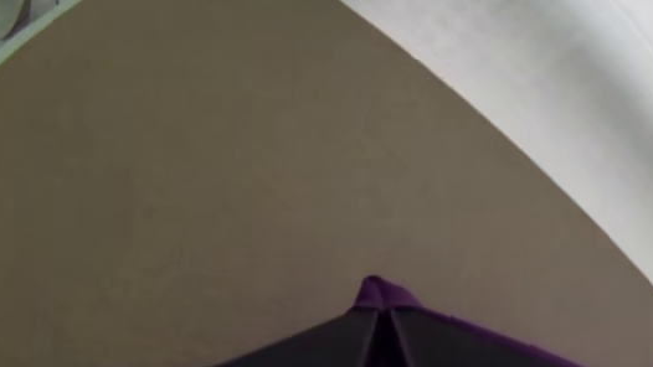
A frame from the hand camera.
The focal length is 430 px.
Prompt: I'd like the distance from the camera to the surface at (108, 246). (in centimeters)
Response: 24.5

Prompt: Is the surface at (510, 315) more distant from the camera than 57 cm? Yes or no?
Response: no

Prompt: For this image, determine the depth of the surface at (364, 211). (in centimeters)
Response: 34.0

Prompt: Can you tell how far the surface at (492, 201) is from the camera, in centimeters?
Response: 41.5

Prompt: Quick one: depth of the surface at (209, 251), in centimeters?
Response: 27.4

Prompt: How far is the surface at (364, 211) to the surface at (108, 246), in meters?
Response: 0.195

